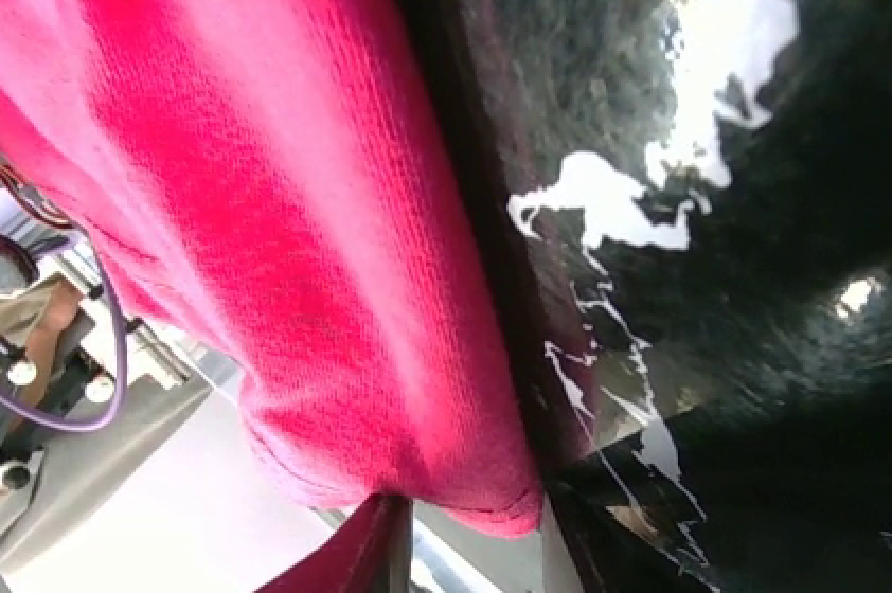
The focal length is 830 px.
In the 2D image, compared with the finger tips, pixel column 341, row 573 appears lower.
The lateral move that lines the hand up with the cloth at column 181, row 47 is 3 cm left.
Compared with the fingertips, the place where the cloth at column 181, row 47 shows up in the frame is higher.
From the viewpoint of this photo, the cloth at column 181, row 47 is 9 cm away.
